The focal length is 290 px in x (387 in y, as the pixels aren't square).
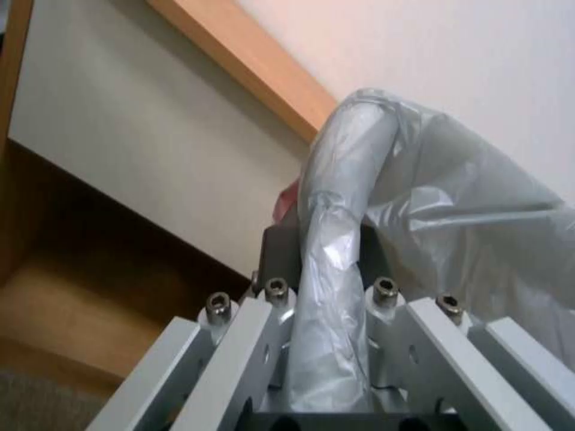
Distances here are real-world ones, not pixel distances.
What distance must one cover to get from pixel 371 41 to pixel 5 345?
67.2 centimetres

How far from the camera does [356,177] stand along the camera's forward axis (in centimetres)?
11.5

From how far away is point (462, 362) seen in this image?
66 millimetres

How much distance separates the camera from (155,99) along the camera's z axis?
9.58 inches

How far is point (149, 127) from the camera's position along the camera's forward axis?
253 millimetres

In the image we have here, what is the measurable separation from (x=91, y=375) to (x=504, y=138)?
2.913ft

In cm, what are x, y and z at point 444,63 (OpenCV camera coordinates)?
(32.5, -23.7, 60.3)

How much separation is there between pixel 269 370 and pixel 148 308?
18.72 inches

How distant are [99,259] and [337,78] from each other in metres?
0.504

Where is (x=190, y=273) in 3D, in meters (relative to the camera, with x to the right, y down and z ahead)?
(-0.201, 0.090, 0.595)

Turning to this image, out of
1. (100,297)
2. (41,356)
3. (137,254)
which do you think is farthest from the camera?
(137,254)

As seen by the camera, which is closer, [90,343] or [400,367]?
[400,367]

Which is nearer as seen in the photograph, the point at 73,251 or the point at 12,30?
the point at 12,30

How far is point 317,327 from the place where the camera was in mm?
87

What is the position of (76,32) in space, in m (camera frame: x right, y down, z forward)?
(-0.161, -0.104, 0.218)

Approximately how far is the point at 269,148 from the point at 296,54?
1.135 ft

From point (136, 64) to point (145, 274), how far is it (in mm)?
369

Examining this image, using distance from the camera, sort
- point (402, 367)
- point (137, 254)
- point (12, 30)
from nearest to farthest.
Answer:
point (402, 367), point (12, 30), point (137, 254)

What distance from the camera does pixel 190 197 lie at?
28.5 centimetres

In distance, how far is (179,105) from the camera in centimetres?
24.8

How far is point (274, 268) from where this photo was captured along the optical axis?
0.352 ft

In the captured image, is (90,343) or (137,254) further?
(137,254)

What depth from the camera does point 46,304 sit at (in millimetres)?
398
